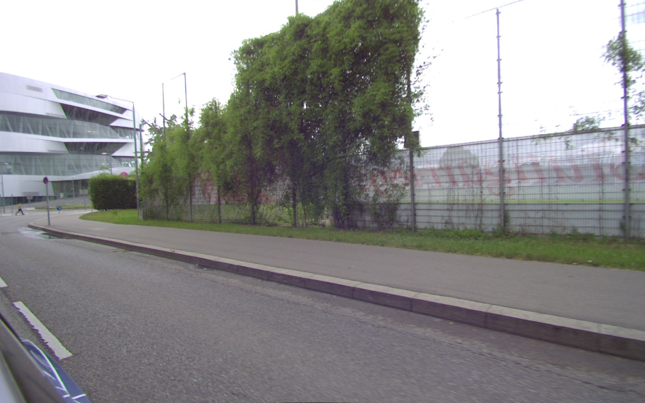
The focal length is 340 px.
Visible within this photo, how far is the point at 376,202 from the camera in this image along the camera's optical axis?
36.3 ft

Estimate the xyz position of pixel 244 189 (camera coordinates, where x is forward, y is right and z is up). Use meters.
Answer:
(14.67, -3.22, 0.45)

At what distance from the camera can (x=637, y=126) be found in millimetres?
7504

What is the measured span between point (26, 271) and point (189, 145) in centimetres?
1047

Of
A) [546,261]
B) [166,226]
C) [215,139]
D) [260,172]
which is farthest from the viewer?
[166,226]

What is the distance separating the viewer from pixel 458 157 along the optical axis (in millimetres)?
9770

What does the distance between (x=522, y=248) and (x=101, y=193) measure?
41284 mm

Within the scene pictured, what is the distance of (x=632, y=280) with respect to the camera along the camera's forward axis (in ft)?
15.7

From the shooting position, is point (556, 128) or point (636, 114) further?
point (556, 128)

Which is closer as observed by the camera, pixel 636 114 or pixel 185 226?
pixel 636 114

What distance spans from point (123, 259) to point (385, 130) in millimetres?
8440

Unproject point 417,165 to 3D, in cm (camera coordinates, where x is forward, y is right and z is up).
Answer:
(1055, 316, 108)

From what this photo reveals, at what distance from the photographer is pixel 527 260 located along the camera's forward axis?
20.6 feet

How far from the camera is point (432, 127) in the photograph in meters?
9.80

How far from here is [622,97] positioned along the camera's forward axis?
24.6 feet

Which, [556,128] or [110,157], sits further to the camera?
[110,157]

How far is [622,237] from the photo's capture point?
7705 mm

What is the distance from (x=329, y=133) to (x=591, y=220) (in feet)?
25.1

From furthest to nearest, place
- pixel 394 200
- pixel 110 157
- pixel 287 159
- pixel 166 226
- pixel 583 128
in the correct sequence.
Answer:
pixel 110 157 → pixel 166 226 → pixel 287 159 → pixel 394 200 → pixel 583 128

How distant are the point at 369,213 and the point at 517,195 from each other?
4515mm

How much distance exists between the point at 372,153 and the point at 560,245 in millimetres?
5626

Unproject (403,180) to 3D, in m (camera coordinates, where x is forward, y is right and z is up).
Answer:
(10.82, 2.79, 0.63)

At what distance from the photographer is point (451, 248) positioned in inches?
297
